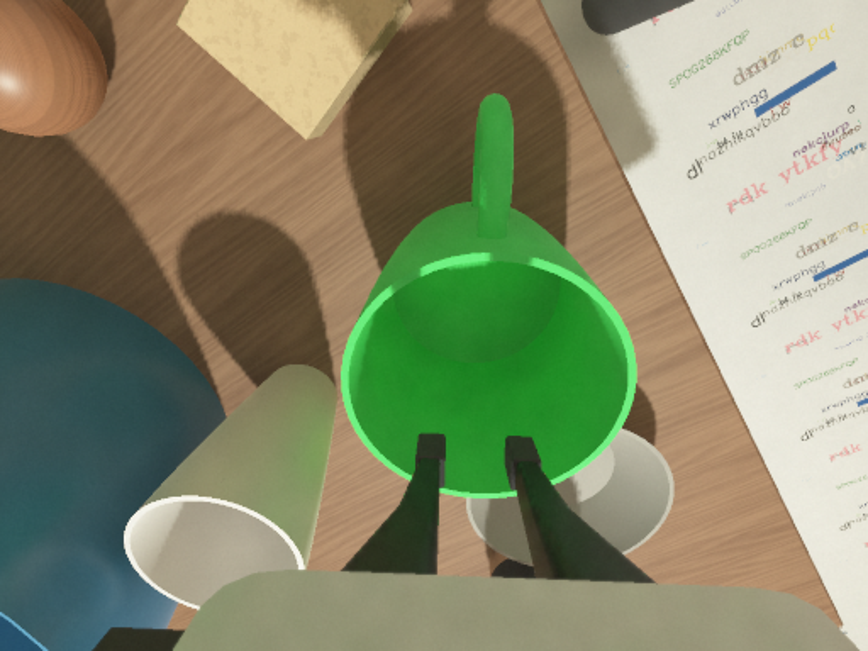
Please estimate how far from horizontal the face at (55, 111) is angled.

Approx. 65 degrees.

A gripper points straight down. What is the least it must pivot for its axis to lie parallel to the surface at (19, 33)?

Approx. 41 degrees.

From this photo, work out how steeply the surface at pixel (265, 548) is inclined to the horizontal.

Approx. 84 degrees.

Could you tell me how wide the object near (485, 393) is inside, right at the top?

Approx. 9.5 cm.

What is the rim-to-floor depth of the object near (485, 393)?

Approx. 9.1 cm.

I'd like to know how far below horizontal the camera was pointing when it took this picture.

Approx. 63 degrees.

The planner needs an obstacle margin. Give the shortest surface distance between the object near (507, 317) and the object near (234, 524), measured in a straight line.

Approx. 4.3 cm.

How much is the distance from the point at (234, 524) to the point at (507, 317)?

Approx. 17.4 cm.

